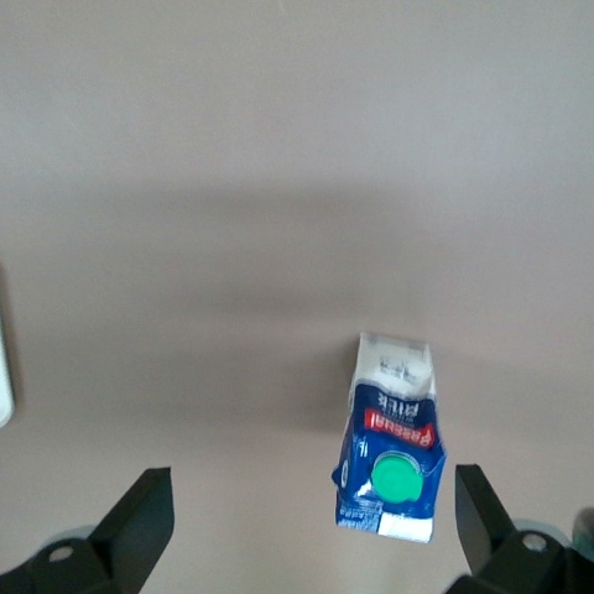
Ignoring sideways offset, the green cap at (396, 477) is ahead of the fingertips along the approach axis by 16.9 cm.
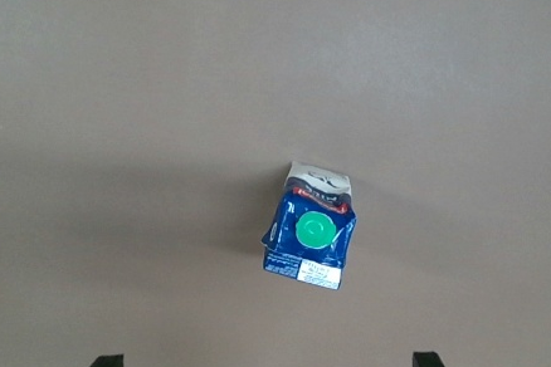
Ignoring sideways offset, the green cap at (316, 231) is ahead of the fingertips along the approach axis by 26.8 cm.
